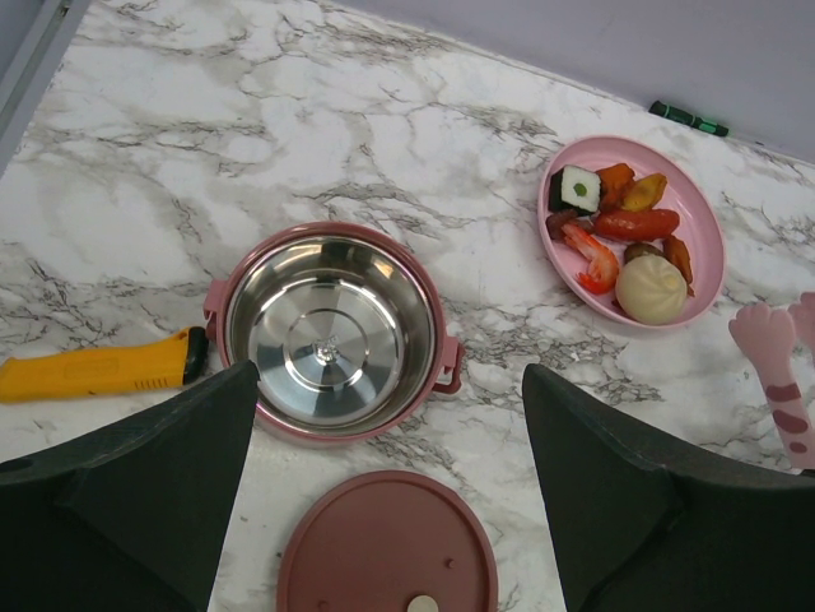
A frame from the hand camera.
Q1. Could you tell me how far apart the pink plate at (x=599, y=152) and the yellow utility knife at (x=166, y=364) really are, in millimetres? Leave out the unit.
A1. 433

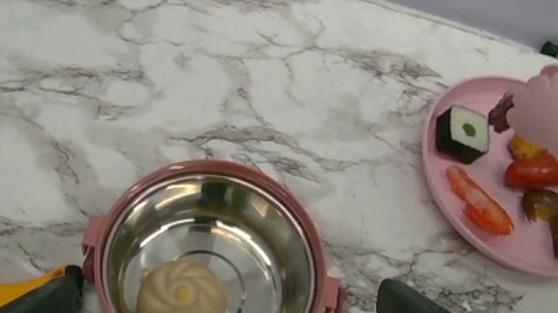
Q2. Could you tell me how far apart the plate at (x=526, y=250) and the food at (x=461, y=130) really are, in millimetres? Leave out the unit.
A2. 116

